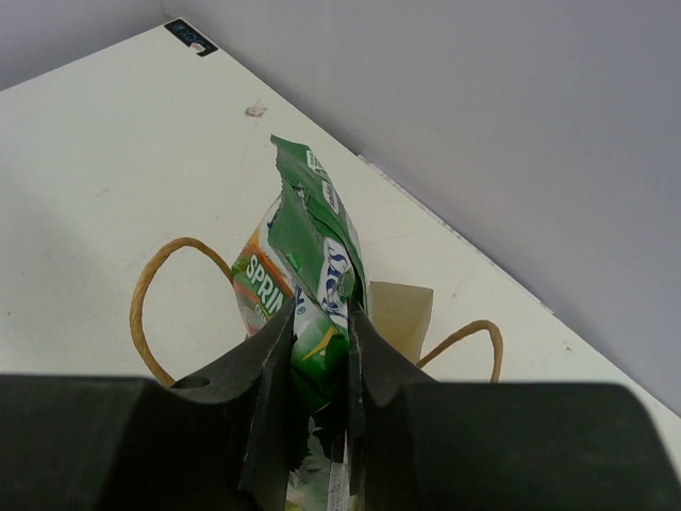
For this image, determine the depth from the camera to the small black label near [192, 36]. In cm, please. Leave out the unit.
67.6
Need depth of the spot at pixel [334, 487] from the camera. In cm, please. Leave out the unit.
12.1
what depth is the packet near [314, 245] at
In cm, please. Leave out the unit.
12.8
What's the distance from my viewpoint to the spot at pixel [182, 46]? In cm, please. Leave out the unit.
66.5
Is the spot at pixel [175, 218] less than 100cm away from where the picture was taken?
Yep
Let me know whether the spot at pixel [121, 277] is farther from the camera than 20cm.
Yep
